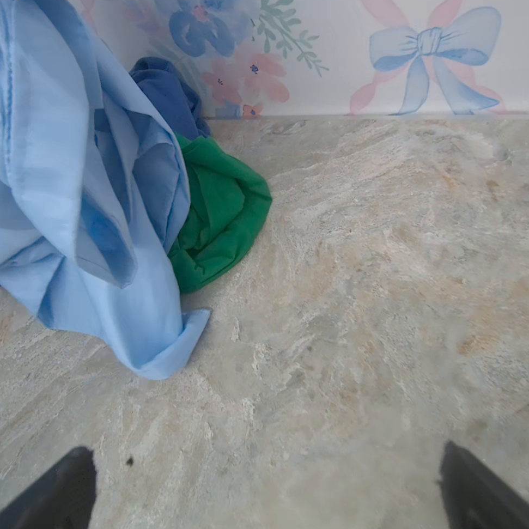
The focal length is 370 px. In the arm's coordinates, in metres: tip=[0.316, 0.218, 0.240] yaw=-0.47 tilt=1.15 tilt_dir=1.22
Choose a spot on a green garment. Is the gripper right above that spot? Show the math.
Green garment: at (220, 215)
Where the gripper would land: (346, 527)
Gap right in the picture ≈ -0.107 m
Gap up in the picture ≈ 0.288 m
Picture right, in the arm's axes = (cos(yaw), sin(yaw)) = (cos(-0.47), sin(-0.47)) = (0.892, -0.453)
Picture up, in the arm's axes = (-sin(yaw), cos(yaw)) = (0.453, 0.892)
Move = gap right × picture right + gap up × picture up = -0.107 × (0.892, -0.453) + 0.288 × (0.453, 0.892) = (0.035, 0.305) m
New position = tip + move = (0.316, 0.218) + (0.035, 0.305) = (0.351, 0.523) m
Distance to move = √(0.035² + 0.305²) = 0.307 m
Lined up (within 0.02 m)? 0.307 ≥ 0.02, so no
